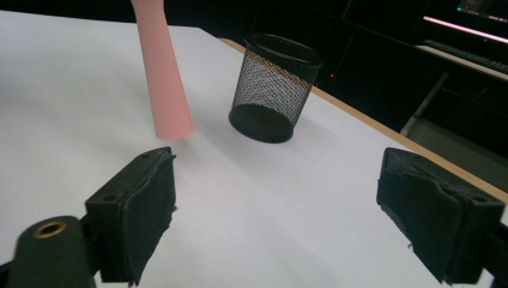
Estimate the actual length of the cup @ (280, 65). [meters]
My estimate is 0.125 meters.

Planning a pinch grasp: is the cup @ (280, 65) narrower than the 0.1 meters finger gap? True or false?
True.

Range to the pink handle in meters?
I'd estimate 0.195 meters.

